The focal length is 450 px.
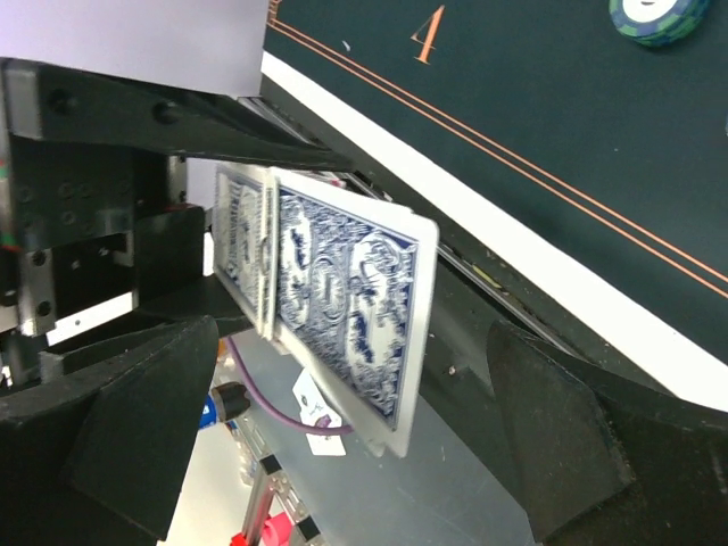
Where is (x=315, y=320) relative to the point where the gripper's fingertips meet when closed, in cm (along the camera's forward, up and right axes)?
(-0.2, 0.3, -1.2)

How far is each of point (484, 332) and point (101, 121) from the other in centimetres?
31.9

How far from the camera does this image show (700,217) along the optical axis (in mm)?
248

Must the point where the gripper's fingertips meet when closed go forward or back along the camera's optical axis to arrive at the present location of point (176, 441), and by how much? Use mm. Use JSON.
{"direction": "back", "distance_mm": 33}

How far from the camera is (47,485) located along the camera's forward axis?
6.8 centimetres

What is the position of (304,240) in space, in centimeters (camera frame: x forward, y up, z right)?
(14.9, 1.0, -1.9)

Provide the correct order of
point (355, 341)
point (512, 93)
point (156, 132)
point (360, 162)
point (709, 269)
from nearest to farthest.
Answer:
point (355, 341), point (156, 132), point (709, 269), point (512, 93), point (360, 162)

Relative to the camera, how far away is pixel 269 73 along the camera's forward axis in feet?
1.877

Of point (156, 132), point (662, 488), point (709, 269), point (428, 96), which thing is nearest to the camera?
point (662, 488)

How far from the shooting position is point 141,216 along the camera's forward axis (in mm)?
192

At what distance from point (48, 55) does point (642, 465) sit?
0.624m

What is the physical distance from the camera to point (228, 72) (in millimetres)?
610

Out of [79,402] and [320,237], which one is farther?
[320,237]

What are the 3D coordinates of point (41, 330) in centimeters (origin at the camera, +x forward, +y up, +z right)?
(16.3, -2.2, -11.8)

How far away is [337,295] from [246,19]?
572 mm

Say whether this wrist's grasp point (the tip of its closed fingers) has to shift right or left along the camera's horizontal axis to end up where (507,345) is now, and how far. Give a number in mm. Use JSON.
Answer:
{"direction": "right", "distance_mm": 46}

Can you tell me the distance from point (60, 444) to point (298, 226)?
0.311 feet

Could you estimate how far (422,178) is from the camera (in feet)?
1.320

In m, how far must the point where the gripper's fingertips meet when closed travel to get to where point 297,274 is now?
0.027

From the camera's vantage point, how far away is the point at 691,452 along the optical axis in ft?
0.194

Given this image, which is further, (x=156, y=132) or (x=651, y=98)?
(x=651, y=98)

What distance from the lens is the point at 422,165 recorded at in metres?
0.399

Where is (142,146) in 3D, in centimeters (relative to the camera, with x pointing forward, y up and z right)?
(15.8, 4.4, -7.8)

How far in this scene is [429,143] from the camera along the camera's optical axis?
389mm

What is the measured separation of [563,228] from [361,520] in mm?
473

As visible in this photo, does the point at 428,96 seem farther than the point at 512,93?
Yes

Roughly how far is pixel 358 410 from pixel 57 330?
0.402 feet
